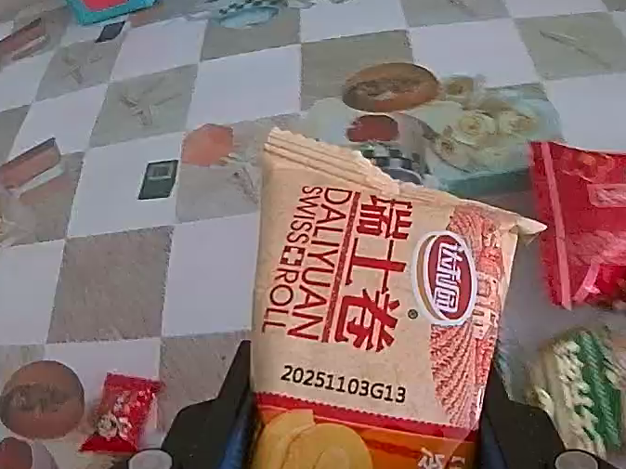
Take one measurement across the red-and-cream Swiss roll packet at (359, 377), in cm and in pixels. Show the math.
Real size ≈ 4.0 cm
Opposite edges: (252, 367), (483, 390)
Size in pixels = sqrt((483 - 252)^2 + (390 - 367)^2) = 232 px
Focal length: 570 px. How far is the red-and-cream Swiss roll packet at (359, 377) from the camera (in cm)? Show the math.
Distance = focal length * real size / size in pixels = 570 * 4.0 / 232 = 9.8 cm
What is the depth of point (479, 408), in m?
0.09
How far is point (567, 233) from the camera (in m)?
0.20
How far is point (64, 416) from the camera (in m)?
0.23
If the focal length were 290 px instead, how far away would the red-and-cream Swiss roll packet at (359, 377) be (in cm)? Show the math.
Distance = focal length * real size / size in pixels = 290 * 4.0 / 232 = 5.0 cm
